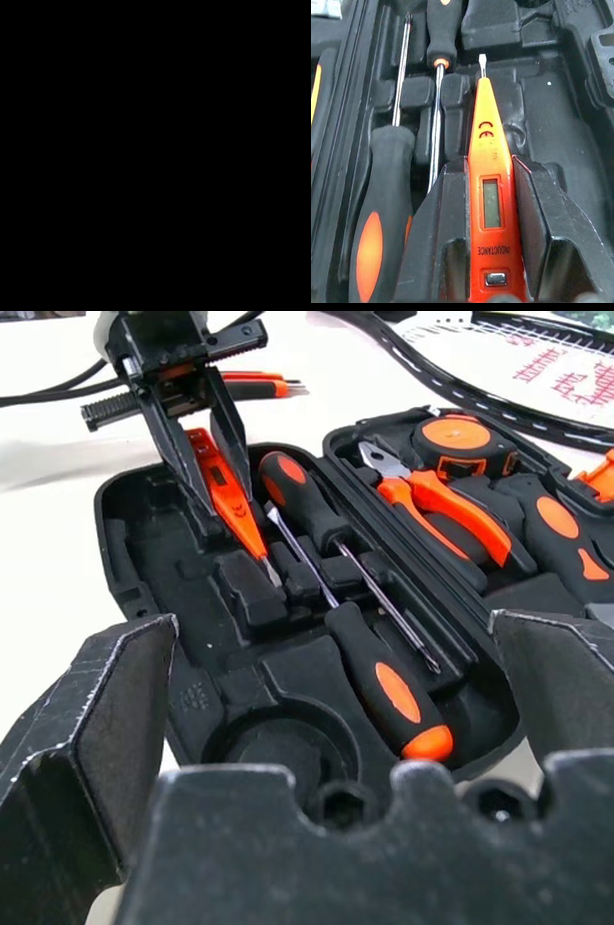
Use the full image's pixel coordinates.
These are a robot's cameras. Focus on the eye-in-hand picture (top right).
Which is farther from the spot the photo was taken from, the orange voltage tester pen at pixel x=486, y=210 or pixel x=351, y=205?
pixel x=351, y=205

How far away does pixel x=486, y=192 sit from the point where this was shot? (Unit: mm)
approx. 87 mm

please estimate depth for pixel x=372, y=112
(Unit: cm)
approx. 14.1 cm

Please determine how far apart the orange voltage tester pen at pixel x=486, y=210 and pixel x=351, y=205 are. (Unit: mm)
approx. 68 mm

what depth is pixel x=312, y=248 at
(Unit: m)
approx. 0.111 m

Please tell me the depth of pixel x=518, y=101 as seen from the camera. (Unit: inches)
approx. 5.0 in

